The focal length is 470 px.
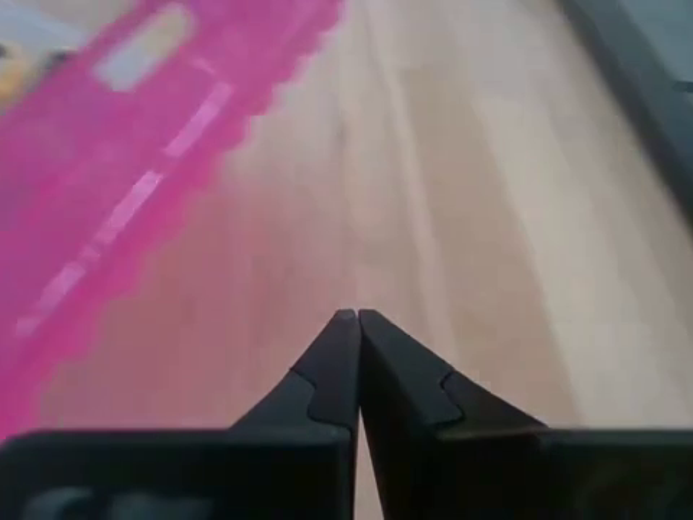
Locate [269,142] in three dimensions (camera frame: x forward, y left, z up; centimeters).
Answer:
(26.6, 4.5, 6.8)

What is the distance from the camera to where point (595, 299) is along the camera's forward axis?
239 mm

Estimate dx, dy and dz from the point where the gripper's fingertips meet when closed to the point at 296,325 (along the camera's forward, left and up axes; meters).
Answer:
(0.099, 0.026, -0.011)

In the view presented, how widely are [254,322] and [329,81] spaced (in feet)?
0.578

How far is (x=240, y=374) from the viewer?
0.633 ft

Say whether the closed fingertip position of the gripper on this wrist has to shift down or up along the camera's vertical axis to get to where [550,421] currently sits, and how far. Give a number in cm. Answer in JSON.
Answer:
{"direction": "down", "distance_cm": 5.0}

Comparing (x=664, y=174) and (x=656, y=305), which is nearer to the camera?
(x=656, y=305)

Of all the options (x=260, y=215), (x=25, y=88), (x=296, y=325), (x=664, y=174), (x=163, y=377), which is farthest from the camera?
(x=664, y=174)

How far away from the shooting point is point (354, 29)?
33.8cm

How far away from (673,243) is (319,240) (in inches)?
7.68

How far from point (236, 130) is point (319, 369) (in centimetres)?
22.3

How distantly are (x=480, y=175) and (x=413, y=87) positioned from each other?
81 millimetres

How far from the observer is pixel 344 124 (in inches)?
11.14

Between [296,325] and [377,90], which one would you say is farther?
[377,90]

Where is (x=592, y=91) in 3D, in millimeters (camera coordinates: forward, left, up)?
(334, -170, 117)

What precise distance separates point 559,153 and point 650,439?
290mm

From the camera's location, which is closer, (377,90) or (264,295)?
(264,295)

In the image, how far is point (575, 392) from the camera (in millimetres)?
211

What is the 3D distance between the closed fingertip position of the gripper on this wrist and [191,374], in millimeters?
109

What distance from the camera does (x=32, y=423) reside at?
17.1 cm

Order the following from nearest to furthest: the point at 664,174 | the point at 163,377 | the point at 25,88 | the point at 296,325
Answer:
the point at 163,377 → the point at 296,325 → the point at 25,88 → the point at 664,174

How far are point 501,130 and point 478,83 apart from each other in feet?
0.150

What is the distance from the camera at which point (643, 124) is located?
0.318m

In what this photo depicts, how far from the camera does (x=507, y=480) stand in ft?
0.145

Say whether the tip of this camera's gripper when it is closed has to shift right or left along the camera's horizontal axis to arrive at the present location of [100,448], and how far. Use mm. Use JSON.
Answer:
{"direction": "left", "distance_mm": 21}

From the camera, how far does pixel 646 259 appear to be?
0.846 feet

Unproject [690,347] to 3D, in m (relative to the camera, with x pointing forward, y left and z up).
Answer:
(0.232, -0.163, -0.041)
